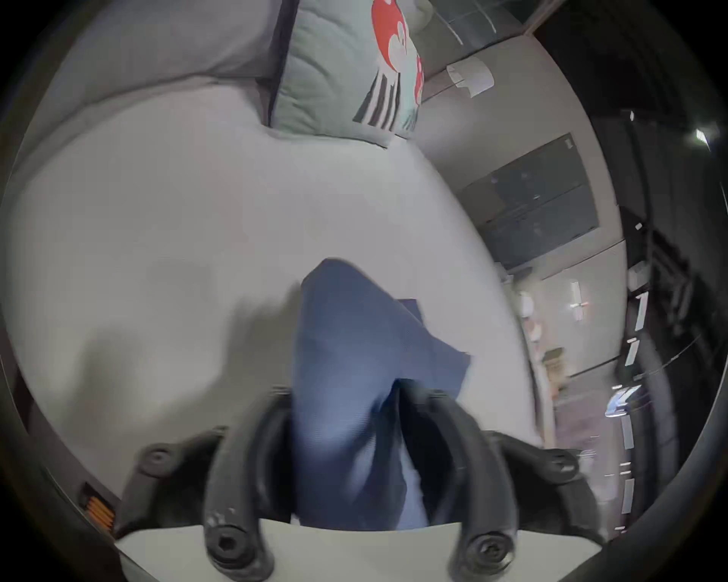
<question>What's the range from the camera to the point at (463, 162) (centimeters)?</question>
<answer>217.8</answer>
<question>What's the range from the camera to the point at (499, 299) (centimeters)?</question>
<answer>92.7</answer>
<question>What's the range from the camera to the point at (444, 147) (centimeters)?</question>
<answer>213.0</answer>
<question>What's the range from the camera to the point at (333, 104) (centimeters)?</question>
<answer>22.8</answer>
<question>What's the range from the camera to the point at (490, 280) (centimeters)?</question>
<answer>91.6</answer>
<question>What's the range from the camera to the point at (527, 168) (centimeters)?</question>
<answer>191.4</answer>
